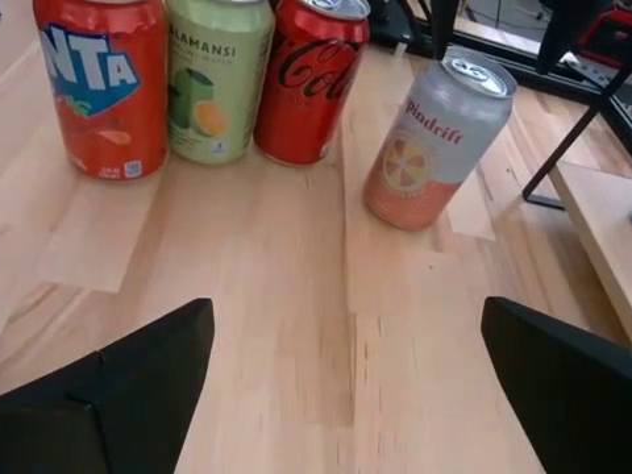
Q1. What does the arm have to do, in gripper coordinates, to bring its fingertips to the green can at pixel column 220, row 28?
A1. 0.064 metres left, 0.084 metres up, 0.176 metres forward.

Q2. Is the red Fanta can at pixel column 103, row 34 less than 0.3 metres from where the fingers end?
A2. Yes.

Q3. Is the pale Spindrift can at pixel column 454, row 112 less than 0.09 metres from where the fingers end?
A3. No.

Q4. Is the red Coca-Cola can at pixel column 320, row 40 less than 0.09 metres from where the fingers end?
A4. No.

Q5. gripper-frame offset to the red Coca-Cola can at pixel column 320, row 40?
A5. 0.006 metres left, 0.080 metres up, 0.200 metres forward.

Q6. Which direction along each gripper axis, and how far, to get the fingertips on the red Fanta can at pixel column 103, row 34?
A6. 0.115 metres left, 0.078 metres up, 0.138 metres forward.

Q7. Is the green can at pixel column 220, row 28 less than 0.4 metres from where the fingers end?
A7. Yes.

